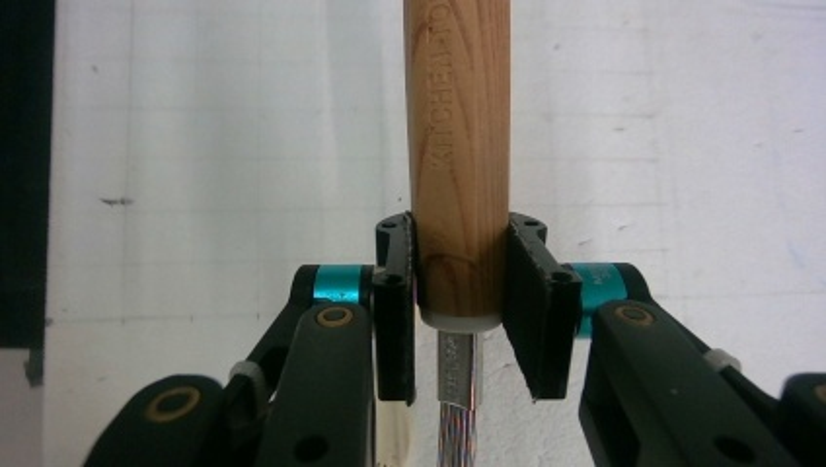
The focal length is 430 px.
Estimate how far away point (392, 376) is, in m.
0.078
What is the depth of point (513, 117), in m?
0.177
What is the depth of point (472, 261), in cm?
9.6
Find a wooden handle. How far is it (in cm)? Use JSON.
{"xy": [456, 30], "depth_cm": 8.8}
